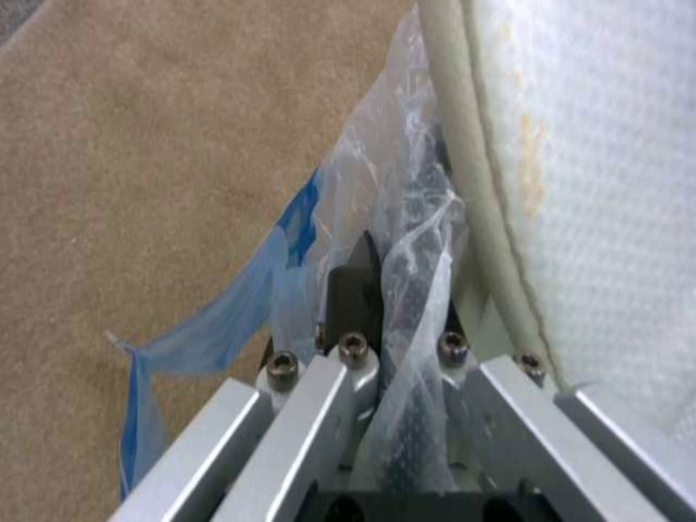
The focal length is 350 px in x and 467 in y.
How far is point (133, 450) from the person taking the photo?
320 mm

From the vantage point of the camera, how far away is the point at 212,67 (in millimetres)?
495

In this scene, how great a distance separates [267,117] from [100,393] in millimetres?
322

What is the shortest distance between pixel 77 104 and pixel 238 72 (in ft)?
0.650

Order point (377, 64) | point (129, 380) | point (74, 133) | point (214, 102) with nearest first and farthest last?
point (129, 380) → point (74, 133) → point (214, 102) → point (377, 64)

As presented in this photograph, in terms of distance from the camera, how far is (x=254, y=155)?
0.471 m

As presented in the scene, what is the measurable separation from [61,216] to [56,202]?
1.4 centimetres

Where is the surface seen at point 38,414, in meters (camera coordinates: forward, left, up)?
(0.306, 0.270, -0.097)

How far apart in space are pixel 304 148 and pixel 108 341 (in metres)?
0.296

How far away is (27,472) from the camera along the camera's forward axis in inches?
11.45

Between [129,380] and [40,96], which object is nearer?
[129,380]

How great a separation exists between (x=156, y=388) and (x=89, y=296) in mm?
97

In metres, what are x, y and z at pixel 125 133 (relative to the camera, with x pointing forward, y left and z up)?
(0.419, 0.266, 0.117)

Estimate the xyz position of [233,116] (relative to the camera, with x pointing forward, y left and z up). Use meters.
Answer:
(0.481, 0.157, 0.151)

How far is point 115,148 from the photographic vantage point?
0.408m

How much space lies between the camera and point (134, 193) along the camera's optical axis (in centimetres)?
39.8

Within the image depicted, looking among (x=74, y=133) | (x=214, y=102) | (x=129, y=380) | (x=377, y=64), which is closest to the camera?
(x=129, y=380)

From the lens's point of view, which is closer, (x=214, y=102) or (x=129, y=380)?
(x=129, y=380)

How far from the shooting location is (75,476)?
300 mm

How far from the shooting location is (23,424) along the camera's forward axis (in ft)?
0.985

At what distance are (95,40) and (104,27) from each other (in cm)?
2.1

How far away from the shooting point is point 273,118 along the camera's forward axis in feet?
1.651

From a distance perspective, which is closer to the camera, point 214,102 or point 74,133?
point 74,133
